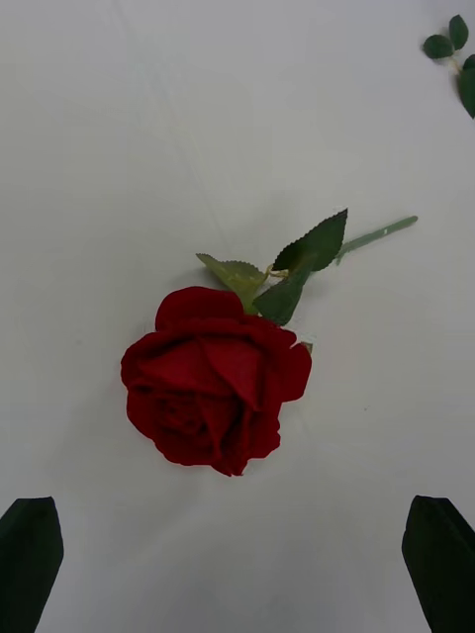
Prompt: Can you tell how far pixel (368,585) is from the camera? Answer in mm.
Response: Around 261 mm.

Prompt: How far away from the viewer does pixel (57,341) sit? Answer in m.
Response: Around 0.205 m.

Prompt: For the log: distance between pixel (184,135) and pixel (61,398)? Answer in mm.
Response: Around 188 mm.

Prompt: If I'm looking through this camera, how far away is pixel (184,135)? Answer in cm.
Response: Around 26.7 cm.

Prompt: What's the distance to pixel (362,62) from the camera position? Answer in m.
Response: Around 0.377 m.

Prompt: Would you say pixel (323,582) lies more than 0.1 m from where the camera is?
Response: Yes.

